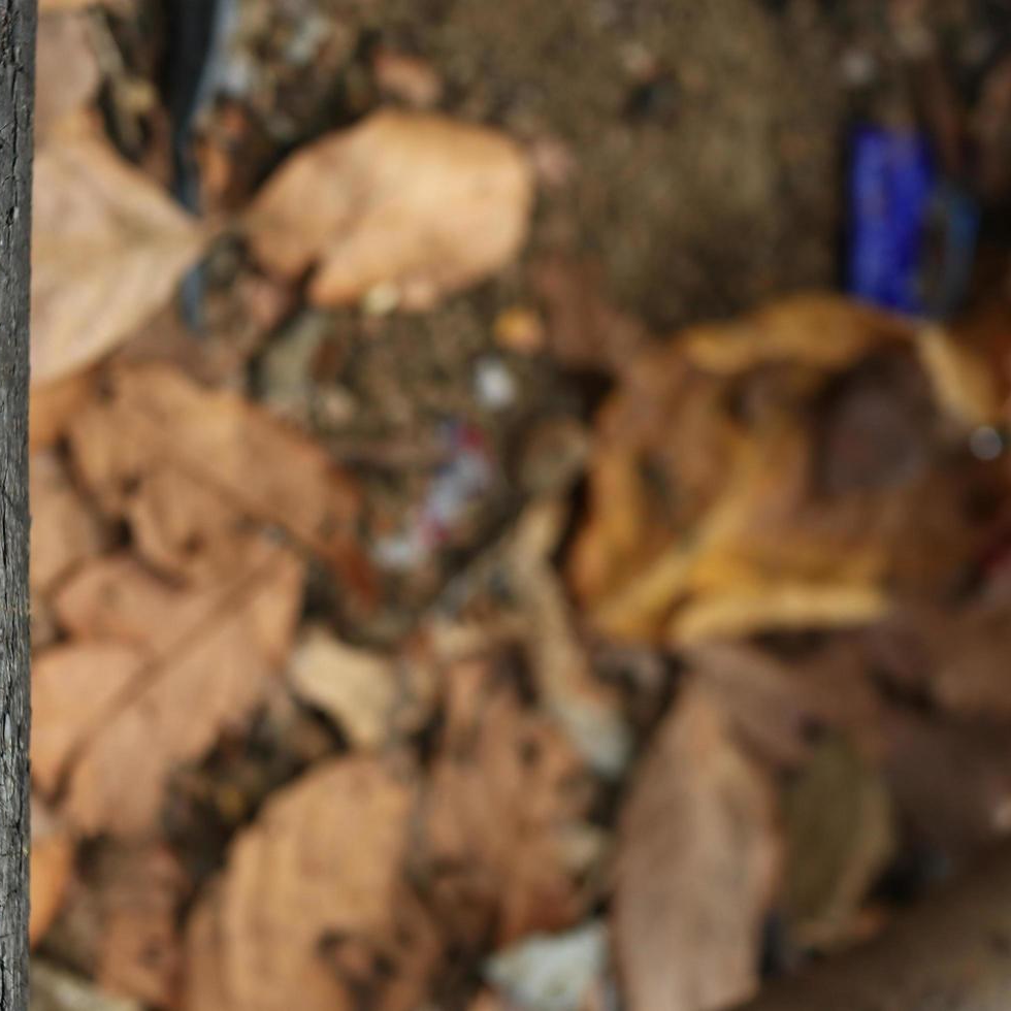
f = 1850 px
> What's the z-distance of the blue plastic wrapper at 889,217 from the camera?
Around 530 mm.
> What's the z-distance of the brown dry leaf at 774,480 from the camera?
Around 499 mm.
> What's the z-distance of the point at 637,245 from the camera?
Around 498 mm.
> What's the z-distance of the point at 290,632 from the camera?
Around 454 mm.
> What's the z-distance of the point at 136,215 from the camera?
Around 411 mm.
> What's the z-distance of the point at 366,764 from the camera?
Around 459 mm.
